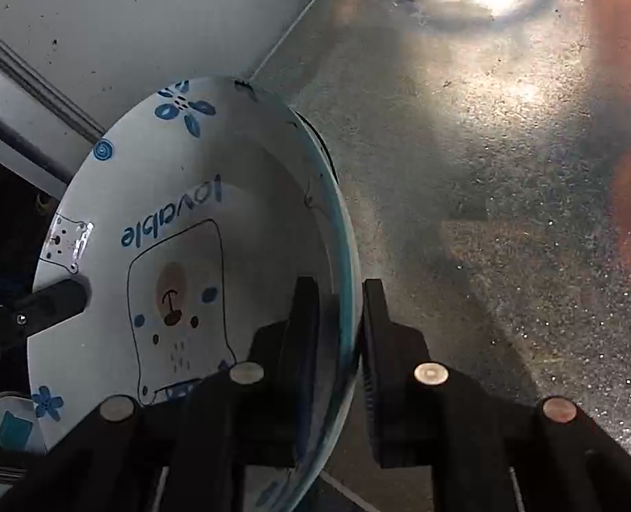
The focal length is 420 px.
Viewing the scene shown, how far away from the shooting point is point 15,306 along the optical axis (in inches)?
6.11

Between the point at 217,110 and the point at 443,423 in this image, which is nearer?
the point at 443,423

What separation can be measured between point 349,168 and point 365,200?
0.025m

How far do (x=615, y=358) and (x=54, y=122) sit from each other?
36.9 centimetres

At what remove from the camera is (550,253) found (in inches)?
6.51

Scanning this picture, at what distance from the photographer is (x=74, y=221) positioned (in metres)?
0.186

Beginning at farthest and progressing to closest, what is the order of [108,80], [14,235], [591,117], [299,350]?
1. [14,235]
2. [108,80]
3. [591,117]
4. [299,350]

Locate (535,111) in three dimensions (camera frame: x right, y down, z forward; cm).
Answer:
(11.6, -7.3, 18.9)

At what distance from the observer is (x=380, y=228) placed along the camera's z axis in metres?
0.212

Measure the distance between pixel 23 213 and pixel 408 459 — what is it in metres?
2.076

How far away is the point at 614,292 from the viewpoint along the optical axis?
0.145 metres

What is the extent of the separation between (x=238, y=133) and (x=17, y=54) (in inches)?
8.36

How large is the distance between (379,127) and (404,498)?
0.197m

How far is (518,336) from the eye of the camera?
0.162 meters

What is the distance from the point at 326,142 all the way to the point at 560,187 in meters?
0.139

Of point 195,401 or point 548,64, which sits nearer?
point 195,401

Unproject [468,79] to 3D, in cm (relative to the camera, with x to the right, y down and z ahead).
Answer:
(8.9, -10.0, 21.6)

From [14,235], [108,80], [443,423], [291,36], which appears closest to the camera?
[443,423]

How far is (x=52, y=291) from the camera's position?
0.174 meters

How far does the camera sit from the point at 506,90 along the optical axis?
7.94 inches

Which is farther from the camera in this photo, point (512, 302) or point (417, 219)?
point (417, 219)

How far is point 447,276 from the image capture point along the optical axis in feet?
0.610

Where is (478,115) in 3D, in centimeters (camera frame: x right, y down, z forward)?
(8.8, -7.4, 20.5)
